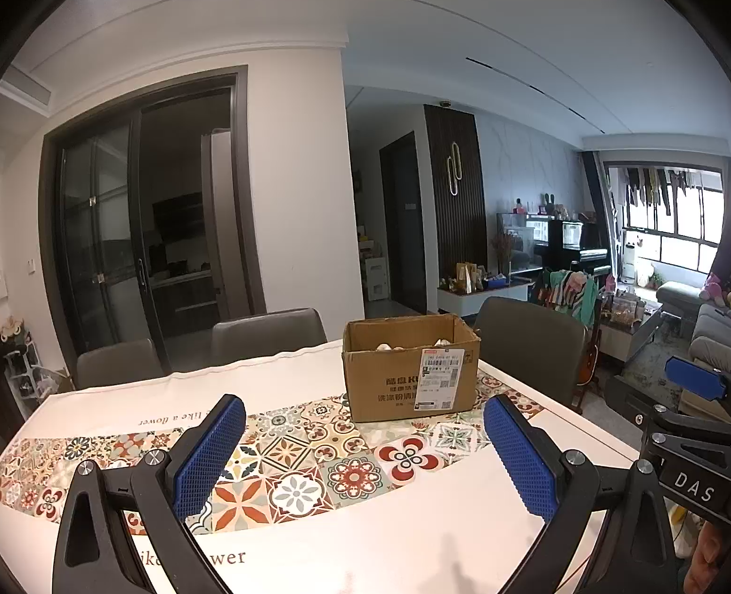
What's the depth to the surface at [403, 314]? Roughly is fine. 338 centimetres
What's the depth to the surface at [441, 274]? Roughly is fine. 285 centimetres
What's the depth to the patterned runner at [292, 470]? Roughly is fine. 38 centimetres
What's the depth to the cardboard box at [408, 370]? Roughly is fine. 46 centimetres
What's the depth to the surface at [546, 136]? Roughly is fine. 304 centimetres
